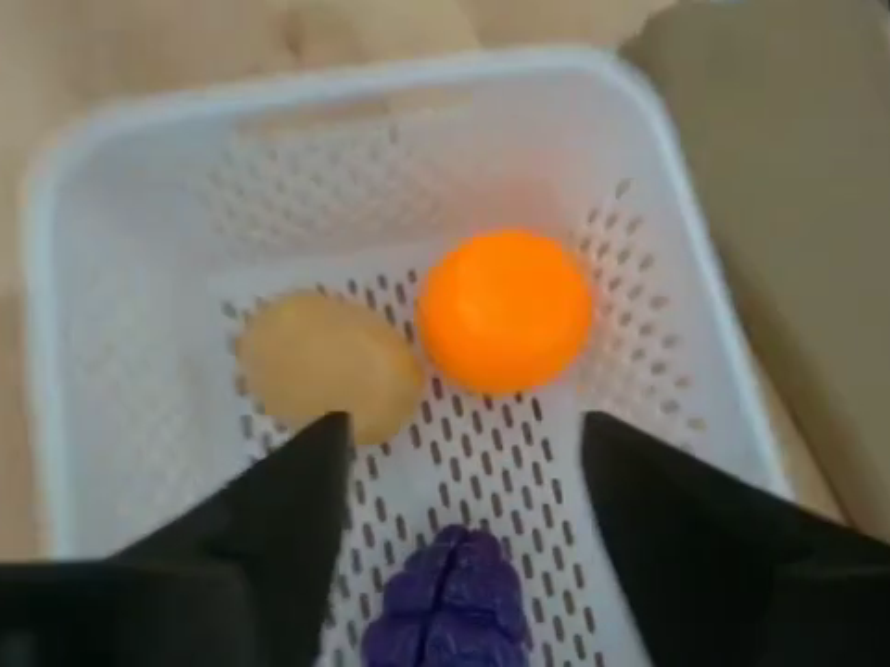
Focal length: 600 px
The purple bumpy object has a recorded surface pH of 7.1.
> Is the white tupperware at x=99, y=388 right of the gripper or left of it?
Left
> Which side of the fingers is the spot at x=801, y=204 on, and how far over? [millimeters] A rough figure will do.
131 mm right
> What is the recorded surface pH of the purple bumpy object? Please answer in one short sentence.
The recorded surface pH of the purple bumpy object is 7.1.
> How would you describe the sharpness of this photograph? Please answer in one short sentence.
The photograph is rather soft and blurry overall.
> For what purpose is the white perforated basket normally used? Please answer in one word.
Storage
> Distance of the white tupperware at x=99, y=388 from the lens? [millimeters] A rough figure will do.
Roughly 132 mm
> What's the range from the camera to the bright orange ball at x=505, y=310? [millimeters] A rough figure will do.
Roughly 169 mm
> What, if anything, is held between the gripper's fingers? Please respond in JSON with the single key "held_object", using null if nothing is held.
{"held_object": null}
